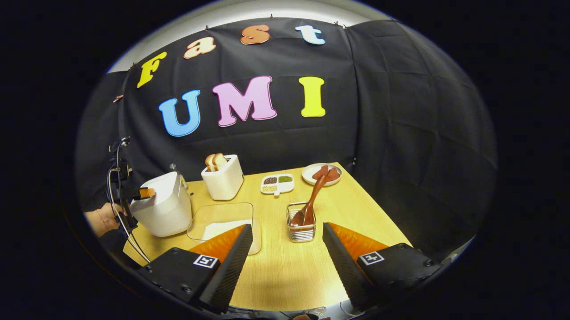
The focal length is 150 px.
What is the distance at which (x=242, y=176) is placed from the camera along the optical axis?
74.2cm

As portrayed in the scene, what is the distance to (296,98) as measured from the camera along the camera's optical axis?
0.77 m

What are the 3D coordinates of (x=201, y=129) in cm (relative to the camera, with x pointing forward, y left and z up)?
(75.6, 51.8, 24.1)

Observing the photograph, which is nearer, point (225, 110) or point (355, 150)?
point (225, 110)

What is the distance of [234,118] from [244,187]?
0.45m

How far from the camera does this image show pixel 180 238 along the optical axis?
35.9 cm

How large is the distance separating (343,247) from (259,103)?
839 mm

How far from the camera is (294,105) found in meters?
0.79

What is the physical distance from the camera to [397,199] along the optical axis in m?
0.64

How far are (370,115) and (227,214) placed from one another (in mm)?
989

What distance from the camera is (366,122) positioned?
809 millimetres

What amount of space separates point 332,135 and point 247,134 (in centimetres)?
54.3

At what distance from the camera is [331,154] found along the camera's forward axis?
3.121 feet

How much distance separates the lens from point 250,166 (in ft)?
2.95

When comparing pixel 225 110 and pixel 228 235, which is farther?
pixel 225 110

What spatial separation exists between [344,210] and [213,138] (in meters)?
0.82

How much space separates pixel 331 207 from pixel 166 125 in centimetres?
110.3

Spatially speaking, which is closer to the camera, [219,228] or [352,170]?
[219,228]

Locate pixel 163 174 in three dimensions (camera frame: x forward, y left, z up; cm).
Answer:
(77.0, 90.5, -9.1)

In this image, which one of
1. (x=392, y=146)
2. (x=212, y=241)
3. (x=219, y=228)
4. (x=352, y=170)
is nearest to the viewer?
(x=212, y=241)

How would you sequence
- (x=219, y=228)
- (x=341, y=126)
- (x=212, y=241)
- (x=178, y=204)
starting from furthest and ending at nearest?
(x=341, y=126) → (x=219, y=228) → (x=178, y=204) → (x=212, y=241)

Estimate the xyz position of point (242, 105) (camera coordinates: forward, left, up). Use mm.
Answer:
(744, 249, 382)

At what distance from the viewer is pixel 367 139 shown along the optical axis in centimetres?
84.3
